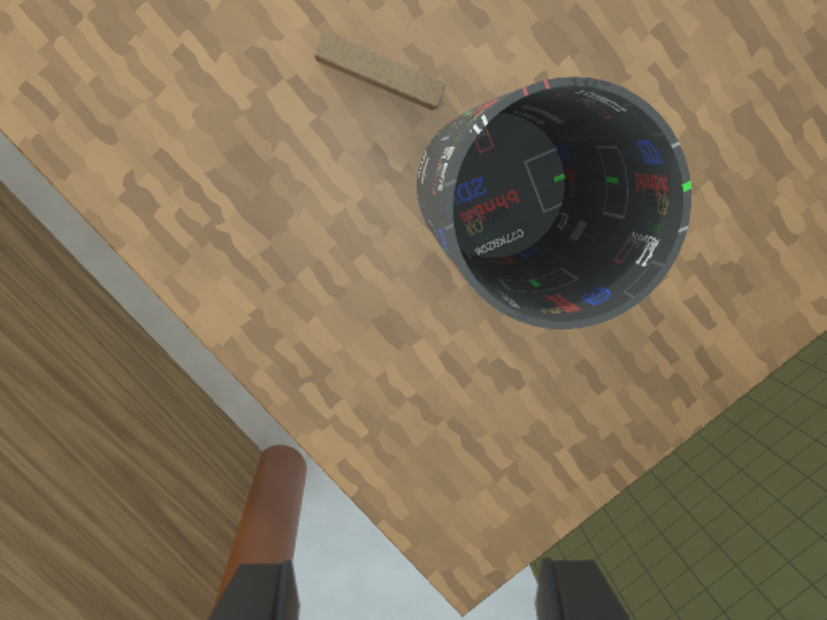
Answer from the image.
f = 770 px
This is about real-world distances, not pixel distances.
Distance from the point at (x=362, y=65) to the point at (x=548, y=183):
15.8 centimetres
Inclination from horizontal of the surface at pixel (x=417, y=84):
0 degrees
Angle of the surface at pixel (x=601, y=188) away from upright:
1 degree
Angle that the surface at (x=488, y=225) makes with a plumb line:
90 degrees
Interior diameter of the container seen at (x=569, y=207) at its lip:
10.9 centimetres
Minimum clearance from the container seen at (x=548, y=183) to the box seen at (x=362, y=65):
1.3 centimetres
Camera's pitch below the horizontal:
77 degrees
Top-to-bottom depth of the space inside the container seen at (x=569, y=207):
20.1 centimetres
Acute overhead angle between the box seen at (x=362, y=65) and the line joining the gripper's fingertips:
23 degrees
